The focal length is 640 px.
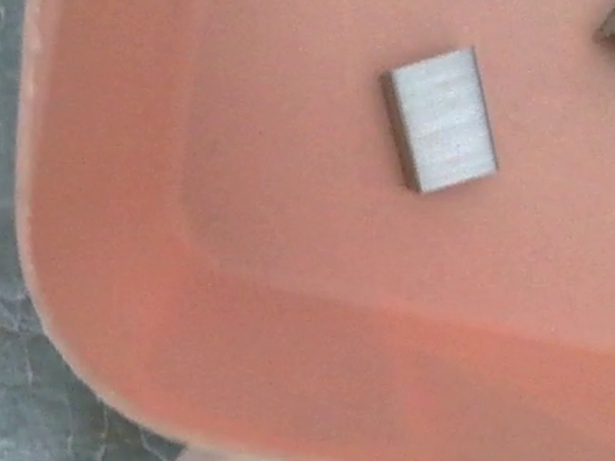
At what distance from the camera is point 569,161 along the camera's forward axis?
0.102m

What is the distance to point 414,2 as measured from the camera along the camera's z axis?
97mm

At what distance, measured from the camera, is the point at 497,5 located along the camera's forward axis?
9.8 cm

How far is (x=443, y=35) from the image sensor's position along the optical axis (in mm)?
98

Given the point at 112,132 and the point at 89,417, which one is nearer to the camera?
the point at 112,132

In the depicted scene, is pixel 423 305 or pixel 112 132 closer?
pixel 112 132

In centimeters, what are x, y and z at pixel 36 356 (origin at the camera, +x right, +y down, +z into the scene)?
(-4.5, 2.1, 10.2)

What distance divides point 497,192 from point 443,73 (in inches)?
0.82

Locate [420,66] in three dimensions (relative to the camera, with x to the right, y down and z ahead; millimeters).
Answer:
(16, -23, 94)

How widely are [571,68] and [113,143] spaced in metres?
0.068

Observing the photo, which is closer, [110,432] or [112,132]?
[112,132]

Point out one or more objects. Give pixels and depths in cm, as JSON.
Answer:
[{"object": "pink tray", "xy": [277, 230], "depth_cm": 10.1}]

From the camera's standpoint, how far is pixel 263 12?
95 mm

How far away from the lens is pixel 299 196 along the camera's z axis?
0.100 metres

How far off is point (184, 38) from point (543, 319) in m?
0.071

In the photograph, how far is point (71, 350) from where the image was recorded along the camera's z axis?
0.059 meters

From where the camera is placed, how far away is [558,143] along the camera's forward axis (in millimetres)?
102

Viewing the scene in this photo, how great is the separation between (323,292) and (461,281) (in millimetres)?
22
